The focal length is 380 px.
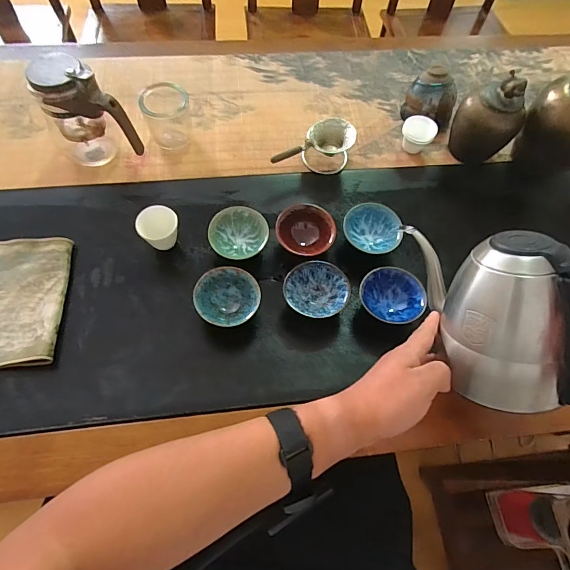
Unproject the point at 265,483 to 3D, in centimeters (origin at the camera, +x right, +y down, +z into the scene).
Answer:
(-1.6, 15.7, 30.5)

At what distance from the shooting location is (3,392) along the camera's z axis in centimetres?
46.1

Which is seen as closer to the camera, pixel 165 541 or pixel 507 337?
pixel 165 541

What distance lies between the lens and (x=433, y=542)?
1.04 meters

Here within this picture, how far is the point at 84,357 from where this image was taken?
1.582 feet

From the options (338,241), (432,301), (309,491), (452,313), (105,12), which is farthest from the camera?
(105,12)

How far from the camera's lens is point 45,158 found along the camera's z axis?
600 mm

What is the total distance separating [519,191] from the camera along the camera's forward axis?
0.65 meters

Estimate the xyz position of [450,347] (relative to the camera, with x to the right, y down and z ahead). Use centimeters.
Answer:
(17.5, 6.6, 40.5)

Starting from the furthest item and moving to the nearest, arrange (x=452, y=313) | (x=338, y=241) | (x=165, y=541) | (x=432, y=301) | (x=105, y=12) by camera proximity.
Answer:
(x=105, y=12) → (x=338, y=241) → (x=432, y=301) → (x=452, y=313) → (x=165, y=541)

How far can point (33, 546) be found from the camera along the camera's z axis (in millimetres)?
241

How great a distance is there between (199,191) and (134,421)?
1.097ft

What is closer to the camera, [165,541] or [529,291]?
[165,541]

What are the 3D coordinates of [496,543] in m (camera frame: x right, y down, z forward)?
(0.525, 0.643, 0.955)

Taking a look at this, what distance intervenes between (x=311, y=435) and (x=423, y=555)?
102.1 centimetres

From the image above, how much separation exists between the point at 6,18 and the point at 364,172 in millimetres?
1365

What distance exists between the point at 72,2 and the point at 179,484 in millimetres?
1597

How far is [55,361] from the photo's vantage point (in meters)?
0.48

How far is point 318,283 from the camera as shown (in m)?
0.53

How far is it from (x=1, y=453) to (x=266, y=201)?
1.520ft

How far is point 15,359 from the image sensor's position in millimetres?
465

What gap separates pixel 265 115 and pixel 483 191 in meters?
0.40

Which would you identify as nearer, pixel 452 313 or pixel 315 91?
pixel 452 313
